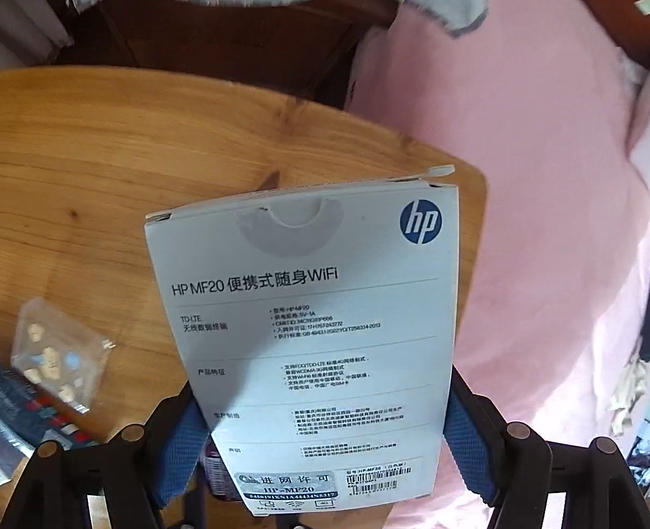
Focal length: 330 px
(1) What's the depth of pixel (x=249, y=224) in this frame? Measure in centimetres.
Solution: 7.5 centimetres
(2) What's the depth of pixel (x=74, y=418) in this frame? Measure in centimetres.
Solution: 21.0 centimetres
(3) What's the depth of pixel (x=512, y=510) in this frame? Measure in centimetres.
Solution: 4.5 centimetres
